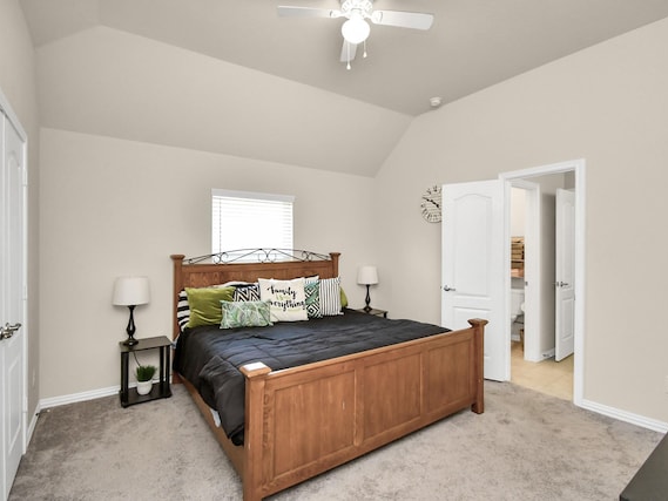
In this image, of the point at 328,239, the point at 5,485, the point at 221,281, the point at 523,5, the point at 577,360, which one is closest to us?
the point at 5,485

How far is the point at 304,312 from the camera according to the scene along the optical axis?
372cm

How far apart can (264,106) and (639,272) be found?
3526mm

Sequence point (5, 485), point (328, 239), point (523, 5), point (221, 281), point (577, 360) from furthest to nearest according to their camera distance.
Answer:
point (328, 239) > point (221, 281) > point (577, 360) > point (523, 5) > point (5, 485)

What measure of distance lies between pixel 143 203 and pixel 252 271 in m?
1.28

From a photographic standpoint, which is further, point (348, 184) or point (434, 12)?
point (348, 184)

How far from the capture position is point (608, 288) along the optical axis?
2.99 m

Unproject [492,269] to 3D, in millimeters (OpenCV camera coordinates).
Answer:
(1577, 187, 3698)

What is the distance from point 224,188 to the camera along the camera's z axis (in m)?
4.03

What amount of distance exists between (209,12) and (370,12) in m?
1.13

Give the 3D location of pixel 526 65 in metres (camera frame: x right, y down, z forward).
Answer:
(1.72, -1.66, 3.32)

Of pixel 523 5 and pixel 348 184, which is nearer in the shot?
pixel 523 5

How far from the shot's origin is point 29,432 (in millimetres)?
2616

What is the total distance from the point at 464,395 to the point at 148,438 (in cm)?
236

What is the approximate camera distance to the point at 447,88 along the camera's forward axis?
376 cm

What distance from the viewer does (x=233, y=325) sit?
3.26m

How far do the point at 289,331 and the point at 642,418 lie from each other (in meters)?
2.79

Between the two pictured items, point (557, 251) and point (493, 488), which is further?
point (557, 251)

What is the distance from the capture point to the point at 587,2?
8.14ft

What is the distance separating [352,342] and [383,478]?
0.87m

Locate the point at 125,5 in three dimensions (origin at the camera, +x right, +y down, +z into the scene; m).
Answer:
(-1.36, -1.60, 2.43)

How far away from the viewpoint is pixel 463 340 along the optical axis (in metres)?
2.92

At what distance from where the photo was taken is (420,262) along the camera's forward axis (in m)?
4.57
